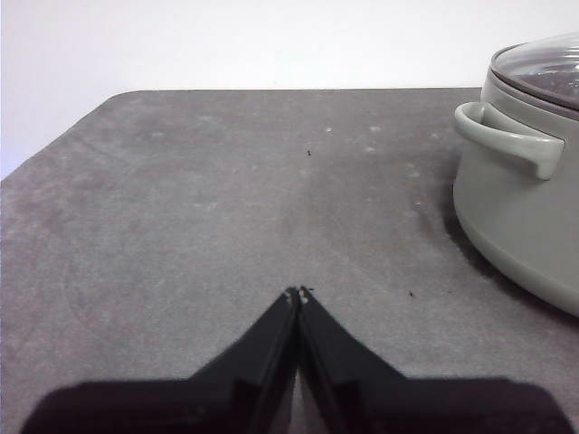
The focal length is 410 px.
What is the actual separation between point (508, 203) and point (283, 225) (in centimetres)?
18.3

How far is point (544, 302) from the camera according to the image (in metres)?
0.29

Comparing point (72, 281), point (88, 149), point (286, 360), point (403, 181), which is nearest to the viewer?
point (286, 360)

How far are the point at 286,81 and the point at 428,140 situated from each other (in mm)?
320

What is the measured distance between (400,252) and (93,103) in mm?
659

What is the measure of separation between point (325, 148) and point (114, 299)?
1.033 feet

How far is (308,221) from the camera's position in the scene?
0.38 metres

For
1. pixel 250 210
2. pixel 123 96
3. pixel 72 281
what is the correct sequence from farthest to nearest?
pixel 123 96
pixel 250 210
pixel 72 281

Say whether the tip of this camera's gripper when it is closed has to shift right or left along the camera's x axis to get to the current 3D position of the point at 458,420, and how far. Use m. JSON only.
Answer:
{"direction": "right", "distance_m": 0.021}

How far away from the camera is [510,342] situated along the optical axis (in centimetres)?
25.9

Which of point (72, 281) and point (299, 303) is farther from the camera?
point (72, 281)

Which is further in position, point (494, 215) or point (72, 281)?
point (72, 281)

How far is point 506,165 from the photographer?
260 millimetres

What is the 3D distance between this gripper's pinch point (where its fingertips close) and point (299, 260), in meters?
0.20

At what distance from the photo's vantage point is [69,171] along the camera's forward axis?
1.542 feet

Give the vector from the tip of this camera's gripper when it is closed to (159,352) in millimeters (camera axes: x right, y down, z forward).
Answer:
(-84, 57, 123)

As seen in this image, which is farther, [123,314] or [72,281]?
[72,281]

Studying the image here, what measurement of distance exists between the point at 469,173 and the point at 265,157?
0.25 meters

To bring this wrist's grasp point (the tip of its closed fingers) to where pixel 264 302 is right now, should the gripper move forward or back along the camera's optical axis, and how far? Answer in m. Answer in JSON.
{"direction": "forward", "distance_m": 0.158}

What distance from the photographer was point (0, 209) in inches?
15.78

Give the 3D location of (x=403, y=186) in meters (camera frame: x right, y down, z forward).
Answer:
(0.113, -0.032, 0.432)

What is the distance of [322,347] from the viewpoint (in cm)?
9.1

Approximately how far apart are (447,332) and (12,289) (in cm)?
31.0

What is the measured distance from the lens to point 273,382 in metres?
0.09

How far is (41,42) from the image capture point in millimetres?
694

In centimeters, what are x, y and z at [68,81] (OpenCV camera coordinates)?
(-40.2, -24.0, 73.0)

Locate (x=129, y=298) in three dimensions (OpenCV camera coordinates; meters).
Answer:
(-0.119, 0.058, 0.295)
